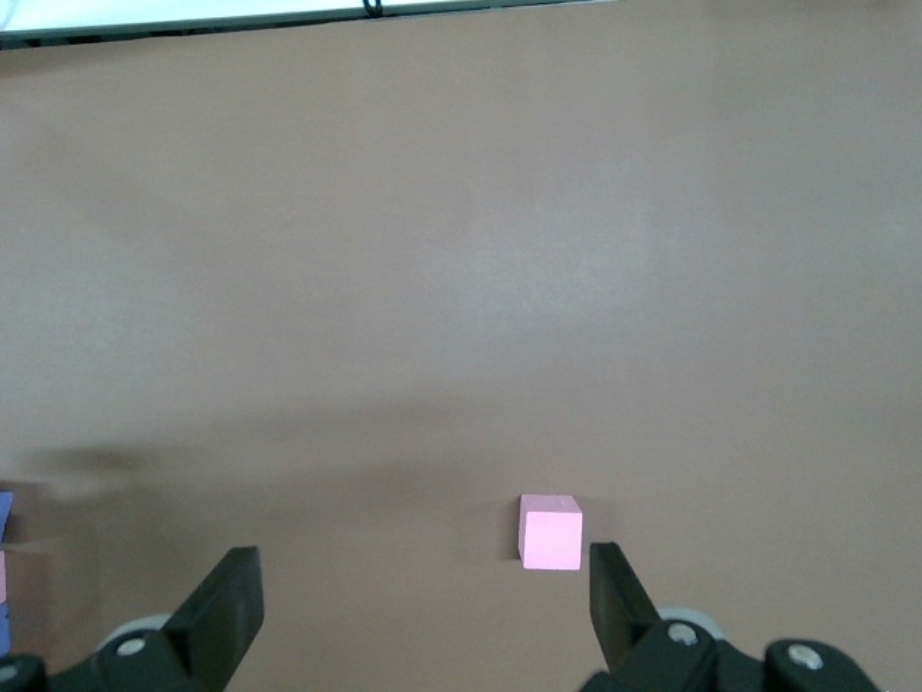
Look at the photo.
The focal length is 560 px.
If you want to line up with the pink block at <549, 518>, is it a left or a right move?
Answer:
Right, no doubt.
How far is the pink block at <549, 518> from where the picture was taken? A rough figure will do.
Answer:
Depth: 58 centimeters.
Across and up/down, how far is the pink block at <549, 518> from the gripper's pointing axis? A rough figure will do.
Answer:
The gripper should go 10 centimeters right and 17 centimeters down.
